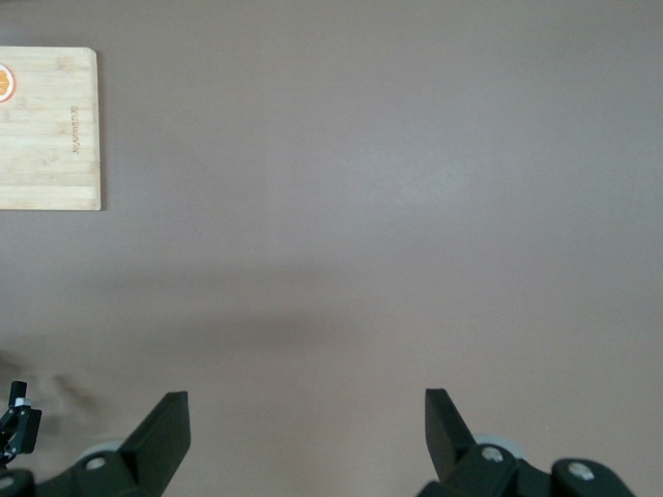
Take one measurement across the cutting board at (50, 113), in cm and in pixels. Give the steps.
Actual span ≈ 23.7 cm
Opposite edges: (50, 48), (50, 209)
Span in the image = 209 − 48 = 161 px
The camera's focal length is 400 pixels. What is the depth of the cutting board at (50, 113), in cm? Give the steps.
Depth = focal length × actual span / span in the image = 400 × 23.7 / 161 = 58.9 cm
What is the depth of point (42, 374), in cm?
64.2
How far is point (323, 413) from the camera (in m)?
0.636
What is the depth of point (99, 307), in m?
0.630
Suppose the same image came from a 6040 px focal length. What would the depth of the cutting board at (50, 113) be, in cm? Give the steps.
Depth = focal length × actual span / span in the image = 6040 × 23.7 / 161 = 889.1 cm
